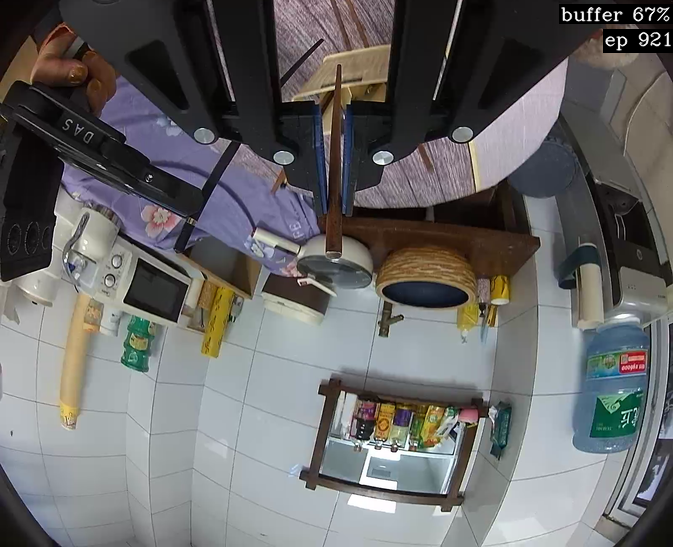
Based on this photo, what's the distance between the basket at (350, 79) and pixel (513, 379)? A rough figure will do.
102 centimeters
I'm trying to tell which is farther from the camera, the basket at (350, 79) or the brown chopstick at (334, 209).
The basket
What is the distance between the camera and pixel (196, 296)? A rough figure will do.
110 centimeters
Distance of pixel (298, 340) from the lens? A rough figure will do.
124 centimeters
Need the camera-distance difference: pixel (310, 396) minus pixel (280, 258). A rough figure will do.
18 centimeters
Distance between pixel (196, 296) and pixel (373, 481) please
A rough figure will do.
121 centimeters
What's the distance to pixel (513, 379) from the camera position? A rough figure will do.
74 centimeters
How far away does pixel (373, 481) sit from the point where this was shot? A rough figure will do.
90 centimeters
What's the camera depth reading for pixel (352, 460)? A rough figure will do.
98 centimeters
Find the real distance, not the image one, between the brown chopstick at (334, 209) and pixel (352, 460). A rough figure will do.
124 centimeters
